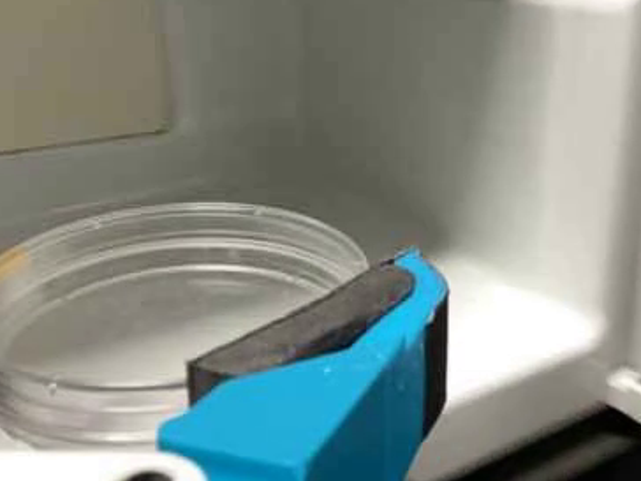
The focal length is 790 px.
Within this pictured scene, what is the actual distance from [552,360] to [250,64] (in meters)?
0.278

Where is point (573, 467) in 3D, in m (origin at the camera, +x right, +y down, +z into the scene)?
(0.100, 0.090, 0.312)

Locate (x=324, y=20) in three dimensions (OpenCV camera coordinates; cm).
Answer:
(0.2, -12.8, 45.8)

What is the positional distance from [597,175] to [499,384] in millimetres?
86

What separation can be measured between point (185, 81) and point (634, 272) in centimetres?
29.3

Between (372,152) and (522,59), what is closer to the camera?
(522,59)

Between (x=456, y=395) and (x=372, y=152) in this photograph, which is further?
(x=372, y=152)

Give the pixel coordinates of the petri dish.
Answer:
(147,310)

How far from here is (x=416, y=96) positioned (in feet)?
1.278

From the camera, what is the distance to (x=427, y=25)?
0.367 metres

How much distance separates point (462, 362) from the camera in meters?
0.300

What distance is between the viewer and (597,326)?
12.10 inches

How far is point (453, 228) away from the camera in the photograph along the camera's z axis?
0.387 meters

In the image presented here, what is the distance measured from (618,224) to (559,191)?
0.030m

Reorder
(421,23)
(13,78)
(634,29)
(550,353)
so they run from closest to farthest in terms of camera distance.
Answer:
(634,29), (550,353), (421,23), (13,78)

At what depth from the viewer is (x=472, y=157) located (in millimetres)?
358

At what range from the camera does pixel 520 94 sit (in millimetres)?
315

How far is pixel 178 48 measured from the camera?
47.0 centimetres
